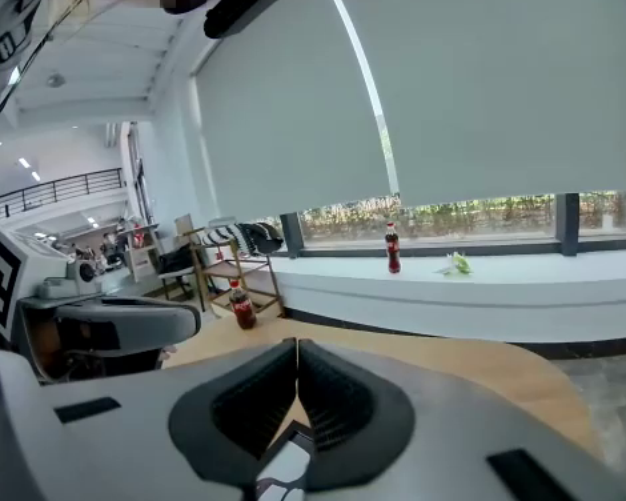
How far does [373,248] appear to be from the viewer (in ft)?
4.11

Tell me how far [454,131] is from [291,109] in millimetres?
983

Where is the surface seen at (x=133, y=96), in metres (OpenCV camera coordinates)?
(-2.562, -2.217, 1.774)

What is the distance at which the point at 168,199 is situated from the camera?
243.2cm

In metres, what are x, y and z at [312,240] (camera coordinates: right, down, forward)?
(-0.005, -0.081, 1.643)

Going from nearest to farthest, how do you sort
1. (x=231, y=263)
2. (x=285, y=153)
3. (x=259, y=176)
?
1. (x=285, y=153)
2. (x=259, y=176)
3. (x=231, y=263)

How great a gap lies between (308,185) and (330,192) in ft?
0.58

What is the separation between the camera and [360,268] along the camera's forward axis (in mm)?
1132

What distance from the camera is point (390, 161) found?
0.94 m

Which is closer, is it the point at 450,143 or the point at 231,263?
the point at 450,143

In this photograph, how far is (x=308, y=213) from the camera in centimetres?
157.1

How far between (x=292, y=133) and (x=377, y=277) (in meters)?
1.04

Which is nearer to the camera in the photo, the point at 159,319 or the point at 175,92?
the point at 159,319

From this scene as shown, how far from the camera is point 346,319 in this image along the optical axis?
115.9cm

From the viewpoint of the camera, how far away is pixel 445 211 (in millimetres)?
1013

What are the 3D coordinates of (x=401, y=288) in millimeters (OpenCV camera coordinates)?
(409, 177, 892)

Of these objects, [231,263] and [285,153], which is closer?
[285,153]

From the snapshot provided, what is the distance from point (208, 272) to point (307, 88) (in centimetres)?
149.1

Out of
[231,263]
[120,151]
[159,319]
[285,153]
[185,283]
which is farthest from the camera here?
[120,151]

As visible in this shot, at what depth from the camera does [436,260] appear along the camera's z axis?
986 millimetres

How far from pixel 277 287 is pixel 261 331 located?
87.4 centimetres

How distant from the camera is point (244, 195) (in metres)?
1.69

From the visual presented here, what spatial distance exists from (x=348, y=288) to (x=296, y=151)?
93.0 centimetres
